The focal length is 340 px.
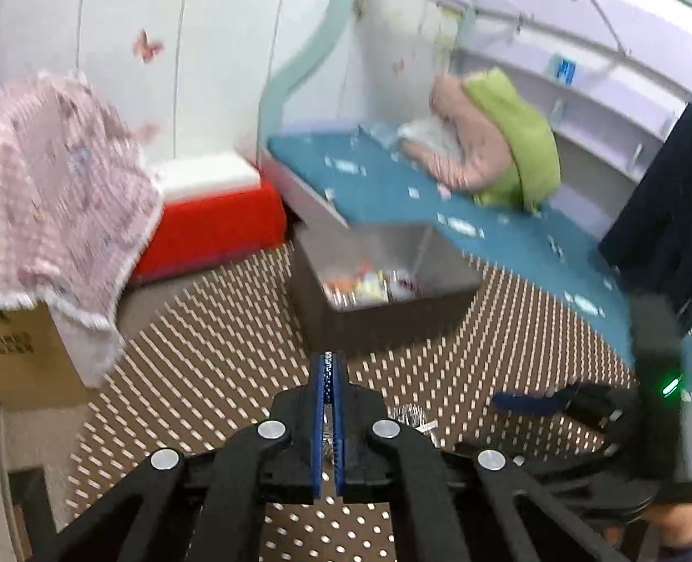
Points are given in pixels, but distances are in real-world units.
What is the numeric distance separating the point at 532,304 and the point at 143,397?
415 mm

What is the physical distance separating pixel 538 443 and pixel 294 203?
1.18m

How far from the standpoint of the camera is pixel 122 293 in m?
1.12

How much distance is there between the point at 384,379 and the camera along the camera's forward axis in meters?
0.26

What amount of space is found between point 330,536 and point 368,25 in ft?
5.80

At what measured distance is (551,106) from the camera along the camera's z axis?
1.31m

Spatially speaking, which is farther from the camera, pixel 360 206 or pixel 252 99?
pixel 252 99

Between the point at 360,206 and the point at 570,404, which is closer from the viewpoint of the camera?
the point at 570,404

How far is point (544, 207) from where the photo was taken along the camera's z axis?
4.797 feet

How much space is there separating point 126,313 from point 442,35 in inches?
82.34

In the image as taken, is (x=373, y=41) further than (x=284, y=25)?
Yes

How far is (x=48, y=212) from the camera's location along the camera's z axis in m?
0.49

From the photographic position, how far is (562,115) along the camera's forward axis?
127.3 centimetres

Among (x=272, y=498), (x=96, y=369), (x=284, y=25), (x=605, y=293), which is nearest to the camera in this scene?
(x=272, y=498)

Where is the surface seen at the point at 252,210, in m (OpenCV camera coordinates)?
(-0.348, -0.263, 1.224)

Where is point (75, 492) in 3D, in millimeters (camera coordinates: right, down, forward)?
(-171, 138, 133)

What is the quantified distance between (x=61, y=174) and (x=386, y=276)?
2.628 ft

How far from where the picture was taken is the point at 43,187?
46.9 centimetres

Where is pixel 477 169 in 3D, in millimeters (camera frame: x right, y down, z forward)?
(523, -434, 1224)

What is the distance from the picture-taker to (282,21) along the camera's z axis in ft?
3.56

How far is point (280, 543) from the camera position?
0.15 metres

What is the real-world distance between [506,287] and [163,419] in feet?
1.27

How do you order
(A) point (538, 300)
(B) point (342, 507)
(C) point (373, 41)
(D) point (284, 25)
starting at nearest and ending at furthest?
1. (B) point (342, 507)
2. (A) point (538, 300)
3. (D) point (284, 25)
4. (C) point (373, 41)
